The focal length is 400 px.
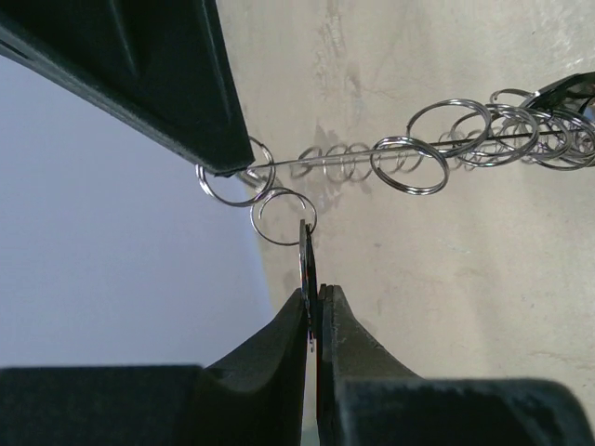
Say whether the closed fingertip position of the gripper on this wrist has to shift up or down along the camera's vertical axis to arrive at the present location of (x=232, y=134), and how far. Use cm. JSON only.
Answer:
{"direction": "up", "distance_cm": 5.1}

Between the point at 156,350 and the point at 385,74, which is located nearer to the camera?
the point at 385,74

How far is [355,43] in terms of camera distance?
0.377m

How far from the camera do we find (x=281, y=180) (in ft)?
1.868

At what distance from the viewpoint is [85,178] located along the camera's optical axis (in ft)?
2.076

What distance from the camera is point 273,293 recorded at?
0.678 m

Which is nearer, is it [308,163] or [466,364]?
[466,364]

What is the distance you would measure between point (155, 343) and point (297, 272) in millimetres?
264

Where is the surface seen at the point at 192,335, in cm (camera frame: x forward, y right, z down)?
(68.2, -17.1, 18.7)

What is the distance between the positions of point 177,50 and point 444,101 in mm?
230

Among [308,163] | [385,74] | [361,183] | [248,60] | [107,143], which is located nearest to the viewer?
[385,74]

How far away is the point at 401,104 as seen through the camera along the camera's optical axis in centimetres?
33.9

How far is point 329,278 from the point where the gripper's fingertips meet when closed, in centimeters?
35.9

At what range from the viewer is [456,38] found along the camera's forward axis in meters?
0.278

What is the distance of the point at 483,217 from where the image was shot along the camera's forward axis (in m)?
0.285

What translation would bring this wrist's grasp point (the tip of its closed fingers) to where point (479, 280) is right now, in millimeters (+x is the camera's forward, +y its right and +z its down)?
(151, 134, 19)

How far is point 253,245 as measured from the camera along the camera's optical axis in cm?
72.6

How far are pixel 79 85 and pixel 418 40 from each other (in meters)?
0.278

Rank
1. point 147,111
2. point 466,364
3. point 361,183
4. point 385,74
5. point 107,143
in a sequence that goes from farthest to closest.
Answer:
1. point 107,143
2. point 361,183
3. point 385,74
4. point 466,364
5. point 147,111

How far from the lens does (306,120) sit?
0.481 meters

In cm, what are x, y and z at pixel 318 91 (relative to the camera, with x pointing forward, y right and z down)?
(44.8, 2.5, -14.7)

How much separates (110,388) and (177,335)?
2.238 feet

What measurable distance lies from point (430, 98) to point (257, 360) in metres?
0.285

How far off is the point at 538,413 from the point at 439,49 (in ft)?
1.033

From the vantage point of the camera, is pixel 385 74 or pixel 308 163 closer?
pixel 385 74

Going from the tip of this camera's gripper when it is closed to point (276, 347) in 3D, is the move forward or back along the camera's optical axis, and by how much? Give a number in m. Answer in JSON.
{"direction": "back", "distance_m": 0.059}

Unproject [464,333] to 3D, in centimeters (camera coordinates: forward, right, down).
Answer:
(32.2, 14.1, 9.3)
